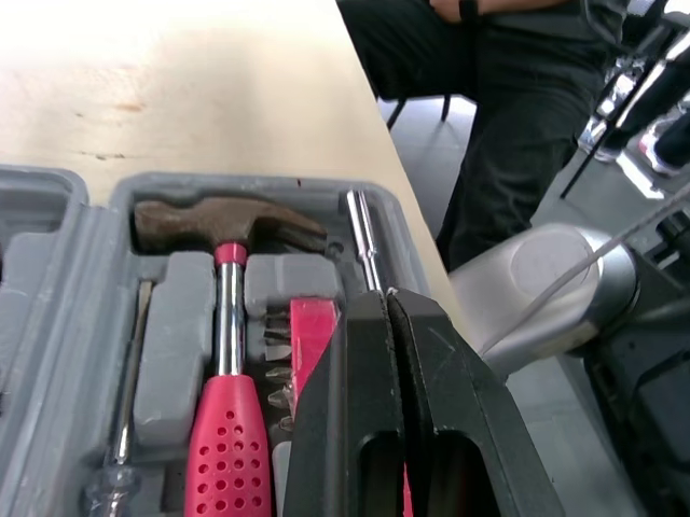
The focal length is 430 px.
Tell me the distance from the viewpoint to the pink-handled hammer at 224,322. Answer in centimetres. 14.1 centimetres.
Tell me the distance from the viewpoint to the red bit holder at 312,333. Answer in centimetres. 14.0 centimetres.
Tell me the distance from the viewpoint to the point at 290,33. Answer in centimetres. 30.4 centimetres.
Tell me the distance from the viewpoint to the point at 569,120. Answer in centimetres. 80.9 centimetres.
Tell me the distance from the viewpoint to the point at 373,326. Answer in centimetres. 7.5 centimetres.
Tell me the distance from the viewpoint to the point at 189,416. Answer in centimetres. 12.3 centimetres.
